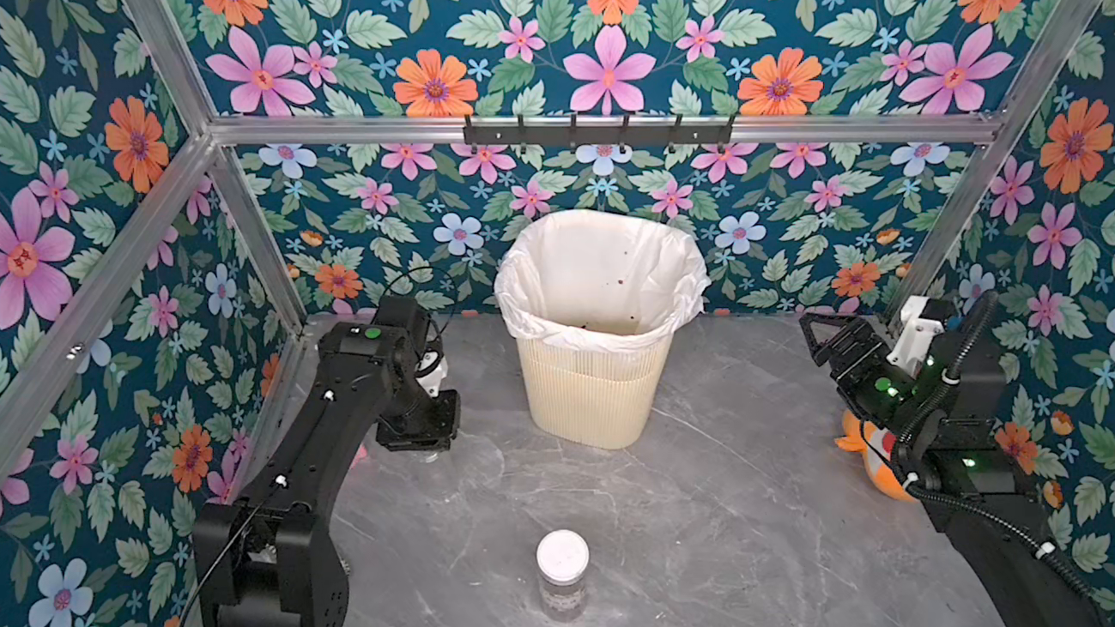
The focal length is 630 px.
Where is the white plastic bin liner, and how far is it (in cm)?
(587, 279), 98.7 cm
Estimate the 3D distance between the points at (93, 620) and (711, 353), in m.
0.996
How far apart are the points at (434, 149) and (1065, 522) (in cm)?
106.5
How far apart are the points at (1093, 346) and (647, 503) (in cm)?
63.0
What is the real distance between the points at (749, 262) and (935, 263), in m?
0.326
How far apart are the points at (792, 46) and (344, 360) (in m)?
0.730
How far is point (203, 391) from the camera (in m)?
0.981
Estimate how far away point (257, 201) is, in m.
1.057
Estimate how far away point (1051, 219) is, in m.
0.881
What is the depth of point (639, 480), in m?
1.001
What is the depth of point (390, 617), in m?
0.874
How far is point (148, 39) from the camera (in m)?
0.829
